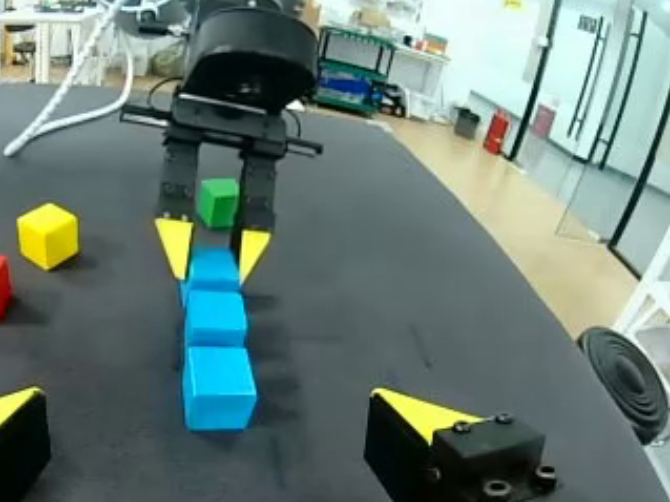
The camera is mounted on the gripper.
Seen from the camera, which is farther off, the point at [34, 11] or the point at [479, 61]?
point at [479, 61]
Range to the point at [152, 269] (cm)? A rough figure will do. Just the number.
28
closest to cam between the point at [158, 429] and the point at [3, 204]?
point at [158, 429]
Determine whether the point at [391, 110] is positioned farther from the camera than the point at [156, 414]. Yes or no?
Yes.
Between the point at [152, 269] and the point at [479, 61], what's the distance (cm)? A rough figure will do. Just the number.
526
